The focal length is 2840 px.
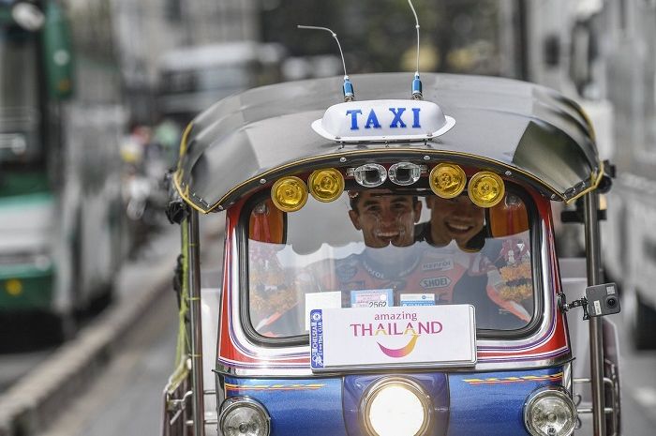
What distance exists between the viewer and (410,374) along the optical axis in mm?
9004

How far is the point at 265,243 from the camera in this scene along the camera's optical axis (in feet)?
31.1

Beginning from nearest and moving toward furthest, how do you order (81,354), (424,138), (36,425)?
(424,138) → (36,425) → (81,354)

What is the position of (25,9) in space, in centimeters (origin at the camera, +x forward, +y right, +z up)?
(2382, -253, 174)

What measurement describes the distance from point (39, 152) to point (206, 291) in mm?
12513

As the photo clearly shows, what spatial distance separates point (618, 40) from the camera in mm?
24032

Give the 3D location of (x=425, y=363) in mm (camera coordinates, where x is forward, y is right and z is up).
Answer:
(9012, 310, -460)

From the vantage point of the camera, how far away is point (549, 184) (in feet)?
29.3

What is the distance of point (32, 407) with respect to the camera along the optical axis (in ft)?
59.0

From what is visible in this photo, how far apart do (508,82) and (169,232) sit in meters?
41.5

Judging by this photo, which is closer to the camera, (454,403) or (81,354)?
(454,403)

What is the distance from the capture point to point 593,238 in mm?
9777

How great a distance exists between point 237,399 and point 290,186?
0.71 meters

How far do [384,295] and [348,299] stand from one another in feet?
0.40

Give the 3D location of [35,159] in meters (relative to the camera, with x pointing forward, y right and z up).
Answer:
(23.41, -2.41, 0.48)

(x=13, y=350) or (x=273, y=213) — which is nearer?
(x=273, y=213)

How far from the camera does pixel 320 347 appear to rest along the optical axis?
905 centimetres

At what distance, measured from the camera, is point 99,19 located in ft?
104

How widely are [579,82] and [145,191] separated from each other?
50.1 feet

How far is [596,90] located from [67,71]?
6.17 metres

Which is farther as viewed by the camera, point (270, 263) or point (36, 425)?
point (36, 425)

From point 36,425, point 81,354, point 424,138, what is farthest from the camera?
point 81,354

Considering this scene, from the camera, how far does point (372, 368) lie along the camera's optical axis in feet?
29.5
